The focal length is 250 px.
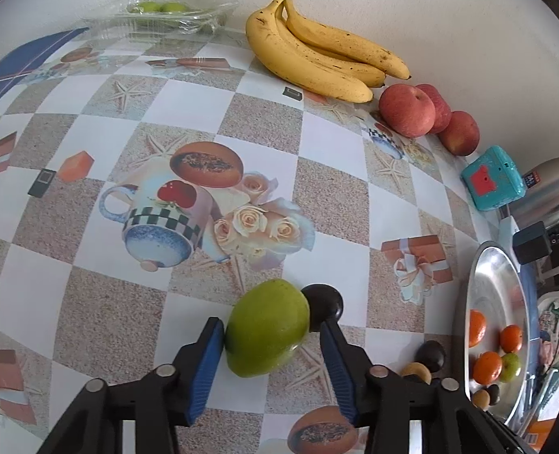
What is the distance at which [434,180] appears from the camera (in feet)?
0.858

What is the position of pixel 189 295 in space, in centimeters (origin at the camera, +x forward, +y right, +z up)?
(13.0, -5.1, -3.8)

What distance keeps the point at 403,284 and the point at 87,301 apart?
0.735 ft

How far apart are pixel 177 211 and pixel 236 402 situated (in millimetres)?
120

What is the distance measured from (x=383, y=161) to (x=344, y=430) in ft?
0.781

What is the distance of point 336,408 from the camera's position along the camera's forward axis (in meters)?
0.125

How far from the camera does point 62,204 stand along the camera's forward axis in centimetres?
12.2

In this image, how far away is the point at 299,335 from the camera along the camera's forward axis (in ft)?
0.357

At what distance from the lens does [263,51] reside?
22.0 centimetres

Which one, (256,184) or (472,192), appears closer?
(256,184)

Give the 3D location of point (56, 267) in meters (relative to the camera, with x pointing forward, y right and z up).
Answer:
(0.106, -0.138, -0.020)

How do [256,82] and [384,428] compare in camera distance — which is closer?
[384,428]

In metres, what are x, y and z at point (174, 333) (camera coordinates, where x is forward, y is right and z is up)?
(0.118, -0.057, -0.057)

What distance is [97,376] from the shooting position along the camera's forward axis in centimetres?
9.1

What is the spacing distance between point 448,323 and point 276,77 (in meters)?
0.309

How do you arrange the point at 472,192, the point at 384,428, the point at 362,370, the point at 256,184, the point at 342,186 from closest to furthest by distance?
1. the point at 384,428
2. the point at 362,370
3. the point at 256,184
4. the point at 342,186
5. the point at 472,192

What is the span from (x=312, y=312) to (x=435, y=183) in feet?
0.781

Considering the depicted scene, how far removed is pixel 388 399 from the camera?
2.26 inches

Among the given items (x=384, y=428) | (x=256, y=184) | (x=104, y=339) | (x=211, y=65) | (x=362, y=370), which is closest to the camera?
(x=384, y=428)

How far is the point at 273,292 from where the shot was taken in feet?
0.375

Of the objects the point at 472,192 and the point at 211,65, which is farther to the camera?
the point at 472,192

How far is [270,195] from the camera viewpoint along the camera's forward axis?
0.173m

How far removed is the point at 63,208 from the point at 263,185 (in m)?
0.144
